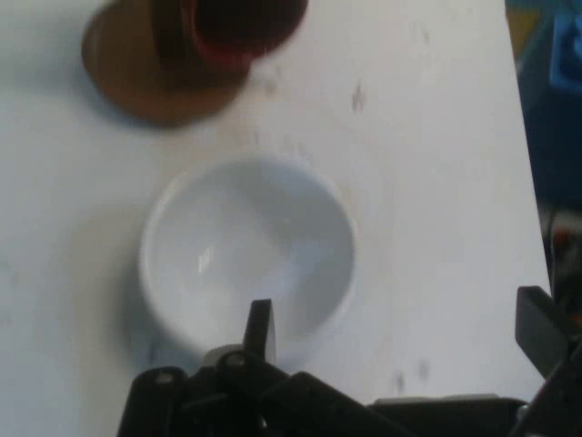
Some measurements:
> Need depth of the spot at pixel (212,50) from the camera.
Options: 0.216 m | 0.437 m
0.437 m
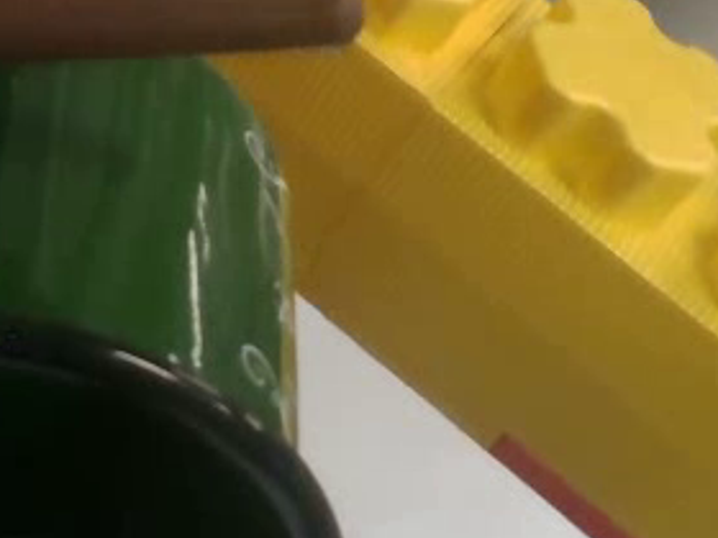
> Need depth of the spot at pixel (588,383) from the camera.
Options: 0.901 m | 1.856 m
0.901 m
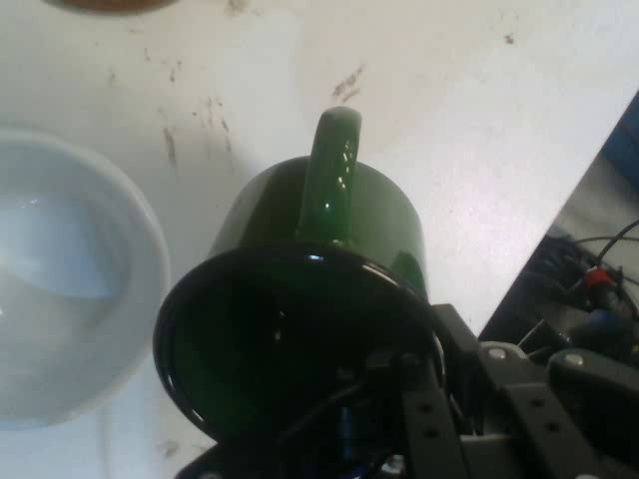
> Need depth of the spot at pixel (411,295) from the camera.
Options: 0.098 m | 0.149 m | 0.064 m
0.149 m
